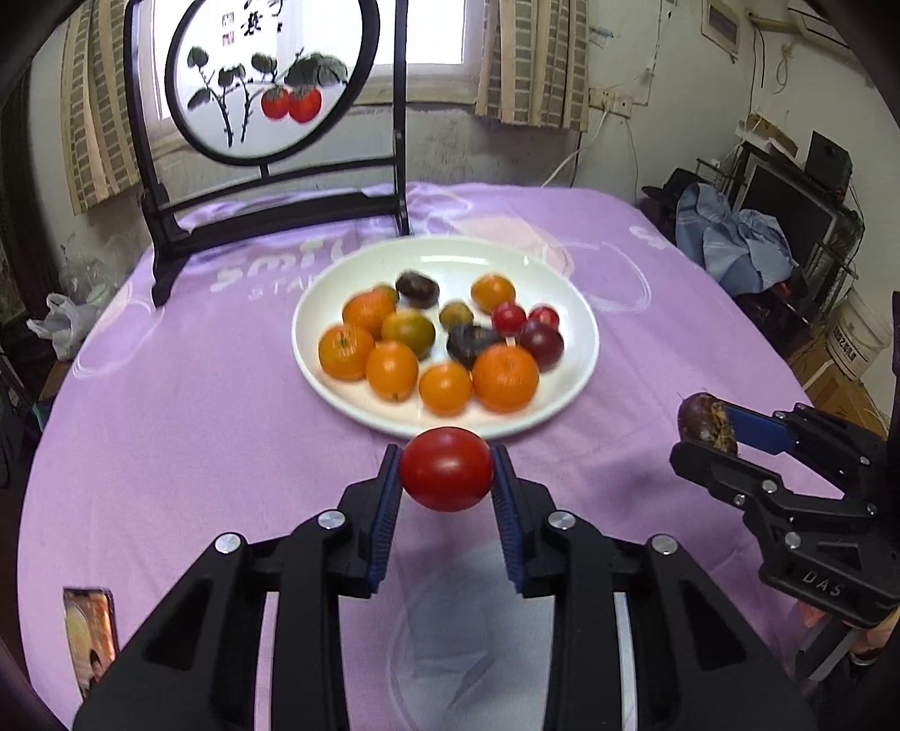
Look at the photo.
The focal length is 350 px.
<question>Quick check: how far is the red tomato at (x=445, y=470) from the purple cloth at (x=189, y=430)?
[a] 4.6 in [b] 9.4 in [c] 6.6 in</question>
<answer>b</answer>
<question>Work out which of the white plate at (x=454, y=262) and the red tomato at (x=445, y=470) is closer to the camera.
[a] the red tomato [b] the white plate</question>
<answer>a</answer>
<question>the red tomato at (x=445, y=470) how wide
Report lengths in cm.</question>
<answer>3.0 cm</answer>
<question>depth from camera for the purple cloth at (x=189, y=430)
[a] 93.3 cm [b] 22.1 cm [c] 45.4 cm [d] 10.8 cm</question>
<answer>b</answer>
